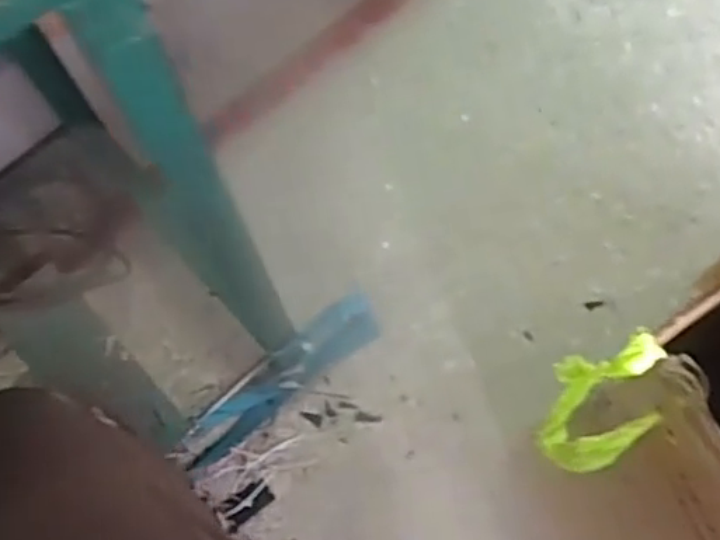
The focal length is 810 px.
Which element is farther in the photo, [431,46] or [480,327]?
[431,46]

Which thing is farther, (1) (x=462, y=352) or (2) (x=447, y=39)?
(2) (x=447, y=39)

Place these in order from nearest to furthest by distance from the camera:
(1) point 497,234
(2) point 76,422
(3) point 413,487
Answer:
(2) point 76,422 < (3) point 413,487 < (1) point 497,234

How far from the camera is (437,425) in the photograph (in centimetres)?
100.1

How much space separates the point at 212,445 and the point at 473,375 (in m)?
0.333

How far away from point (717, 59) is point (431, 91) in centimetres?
42.7

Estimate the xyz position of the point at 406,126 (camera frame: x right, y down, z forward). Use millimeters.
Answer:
(62, -199, 1124)

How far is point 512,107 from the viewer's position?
1.138 meters

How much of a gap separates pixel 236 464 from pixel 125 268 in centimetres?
28.3

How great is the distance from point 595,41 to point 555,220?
29.3 centimetres

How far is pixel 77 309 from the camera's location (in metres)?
0.899

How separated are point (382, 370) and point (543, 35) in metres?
0.546

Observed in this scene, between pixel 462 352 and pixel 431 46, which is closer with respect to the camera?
pixel 462 352

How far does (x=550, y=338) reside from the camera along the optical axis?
1.043 m

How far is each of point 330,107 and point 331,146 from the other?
0.233 ft

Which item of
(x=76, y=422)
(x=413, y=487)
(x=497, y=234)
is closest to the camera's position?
(x=76, y=422)

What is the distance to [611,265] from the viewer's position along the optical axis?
1.085 meters

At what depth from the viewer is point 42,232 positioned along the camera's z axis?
1078 mm

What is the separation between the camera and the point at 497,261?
1.075m

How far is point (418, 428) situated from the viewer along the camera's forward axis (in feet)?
3.282

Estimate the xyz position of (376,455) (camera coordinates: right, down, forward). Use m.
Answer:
(0.018, 0.225, 0.998)

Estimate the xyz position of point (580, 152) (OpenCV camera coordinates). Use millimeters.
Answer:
(301, -163, 1133)

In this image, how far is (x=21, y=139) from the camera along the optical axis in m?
1.028
